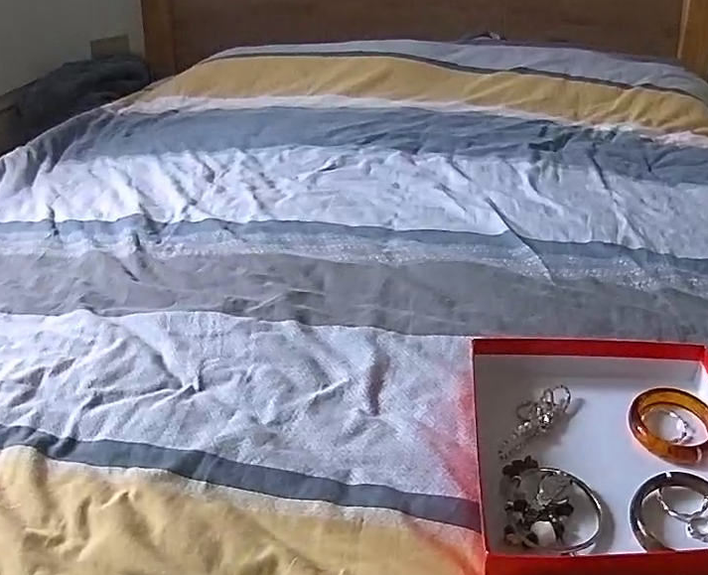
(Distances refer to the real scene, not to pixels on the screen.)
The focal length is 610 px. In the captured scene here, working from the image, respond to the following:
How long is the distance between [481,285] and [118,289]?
1.321ft

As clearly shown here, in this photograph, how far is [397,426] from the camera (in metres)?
0.45

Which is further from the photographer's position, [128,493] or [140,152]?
[140,152]

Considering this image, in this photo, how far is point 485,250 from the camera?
2.338 ft

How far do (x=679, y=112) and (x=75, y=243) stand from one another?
135.9 cm

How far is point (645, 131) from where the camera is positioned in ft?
4.19

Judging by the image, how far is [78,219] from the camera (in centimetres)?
88.6

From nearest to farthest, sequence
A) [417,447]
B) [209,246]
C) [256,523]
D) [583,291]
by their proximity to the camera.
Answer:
[256,523], [417,447], [583,291], [209,246]

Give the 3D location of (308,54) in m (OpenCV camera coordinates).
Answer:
(-0.132, -0.643, 1.590)

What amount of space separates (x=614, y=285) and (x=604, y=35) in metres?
1.39

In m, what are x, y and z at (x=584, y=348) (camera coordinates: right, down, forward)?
(0.187, 0.045, 0.472)

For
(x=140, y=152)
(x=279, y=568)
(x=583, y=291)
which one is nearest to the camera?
(x=279, y=568)

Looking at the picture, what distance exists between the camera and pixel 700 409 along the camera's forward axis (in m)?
0.43

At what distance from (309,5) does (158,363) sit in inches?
63.87

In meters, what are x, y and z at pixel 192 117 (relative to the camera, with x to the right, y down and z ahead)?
(-0.391, -0.422, 1.417)

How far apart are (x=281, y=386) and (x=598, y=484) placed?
0.864 ft

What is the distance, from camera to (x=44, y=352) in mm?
565

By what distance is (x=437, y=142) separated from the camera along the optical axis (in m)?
1.12

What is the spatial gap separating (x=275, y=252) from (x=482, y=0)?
138.1 centimetres

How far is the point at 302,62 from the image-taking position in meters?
1.57

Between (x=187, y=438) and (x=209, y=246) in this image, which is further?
(x=209, y=246)

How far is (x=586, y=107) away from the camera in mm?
1382

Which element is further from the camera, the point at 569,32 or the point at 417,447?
the point at 569,32
